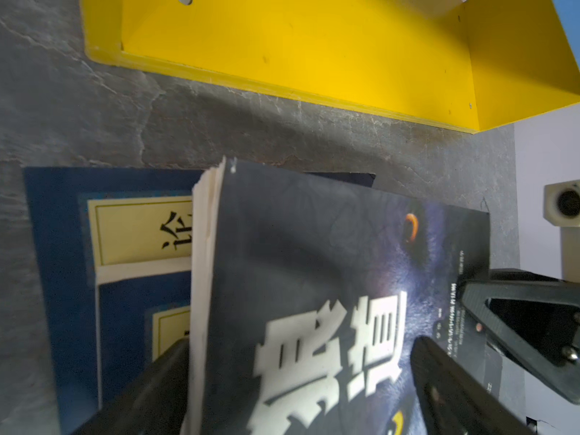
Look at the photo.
**Question:** Looking at this photo, what's the depth of the point at 497,209 in cm?
**Answer:** about 46.5 cm

**Question:** The point at 300,361 further away than the point at 383,59? Write 1 for yes and 0 for no.
**Answer:** 0

**Question:** Work out how far the point at 483,400 is from the camera's viewpoint. Measure in cm.
**Answer:** about 6.2 cm

**Question:** The point at 387,335 is how far from the camera in cm?
**Answer:** about 12.3 cm

